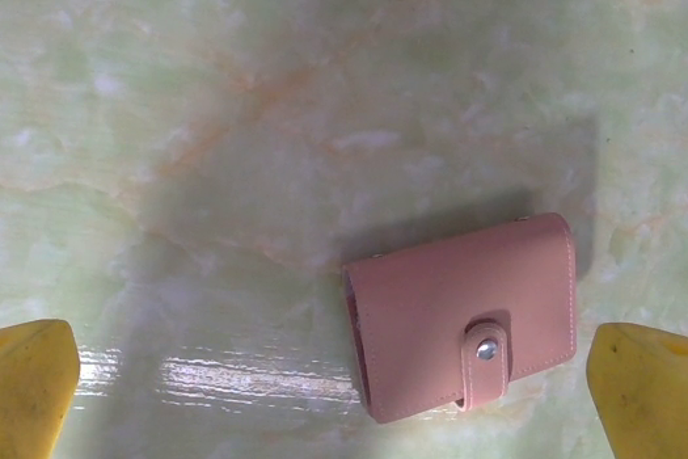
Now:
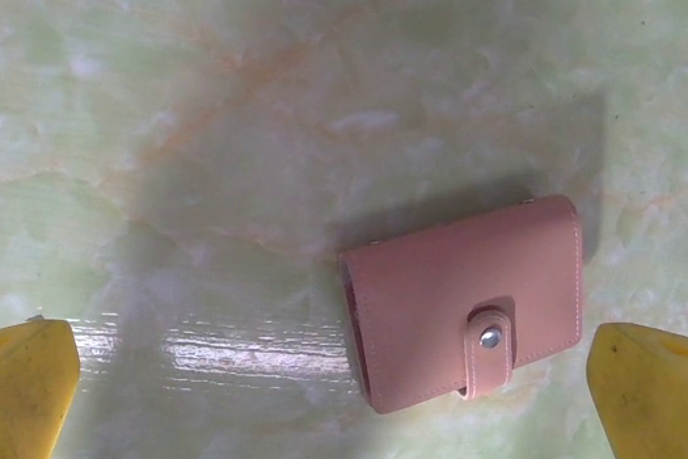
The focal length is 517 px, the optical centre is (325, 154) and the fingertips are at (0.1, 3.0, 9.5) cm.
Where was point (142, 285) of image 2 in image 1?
[154, 292]
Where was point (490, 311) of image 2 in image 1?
[487, 323]
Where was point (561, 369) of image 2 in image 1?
[556, 385]
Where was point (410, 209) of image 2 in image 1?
[411, 224]
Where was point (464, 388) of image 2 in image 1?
[462, 400]
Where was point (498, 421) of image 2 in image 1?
[496, 436]
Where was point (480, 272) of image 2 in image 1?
[477, 285]
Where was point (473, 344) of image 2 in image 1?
[470, 355]
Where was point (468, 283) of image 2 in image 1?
[466, 296]
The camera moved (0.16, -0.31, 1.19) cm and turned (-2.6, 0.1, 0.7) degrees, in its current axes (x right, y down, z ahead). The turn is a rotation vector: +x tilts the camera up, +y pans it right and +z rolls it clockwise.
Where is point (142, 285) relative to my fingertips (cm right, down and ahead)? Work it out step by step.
Match in image 1: (154, 292)
Lens distortion: small
Without the rotation = (154, 292) rotated by (2.6, -0.1, -0.7) degrees = (156, 269)
Parallax in y = 269 - 285 = -16 px
Pixels from centre = 269 - 154 = 115 px
Depth = (focal length * move down - pixels from centre * move ahead) / parallax = (517 * (-0.31) - 115 * 1.19) / (-16) = (-160.27 - 136.85) / (-16) = -297.12 / (-16) = 18.6 cm
Right of the camera = (x - centre x) * depth / focal length = (142 - 325) * 18.6 / 517 = -6.6 cm
Down from the camera = (y - centre y) * depth / focal length = (285 - 154) * 18.6 / 517 = 4.7 cm
From the fingertips = (right, down, depth) - fingertips = (-6.6, 4.7, 18.6) - (0.1, 3.0, 9.5) = (-6.7, 1.7, 9.1) cm
If I closed now, would that point be between the fingertips? no
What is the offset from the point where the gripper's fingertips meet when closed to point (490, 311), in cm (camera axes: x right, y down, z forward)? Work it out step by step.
Match in image 1: (487, 323)
Lens distortion: small
Without the rotation = (487, 323) rotated by (2.6, -0.1, -0.7) degrees = (486, 295)
Parallax in y = 295 - 311 = -16 px
Pixels from centre = 295 - 154 = 141 px
Depth = (focal length * move down - pixels from centre * move ahead) / parallax = (517 * (-0.31) - 141 * 1.19) / (-16) = (-160.27 - 167.79) / (-16) = -328.06 / (-16) = 20.5 cm
Right of the camera = (x - centre x) * depth / focal length = (490 - 325) * 20.5 / 517 = 6.5 cm
Down from the camera = (y - centre y) * depth / focal length = (311 - 154) * 20.5 / 517 = 6.2 cm
From the fingertips = (right, down, depth) - fingertips = (6.5, 6.2, 20.5) - (0.1, 3.0, 9.5) = (6.4, 3.2, 11.0) cm
If I closed now, would that point be between the fingertips? no
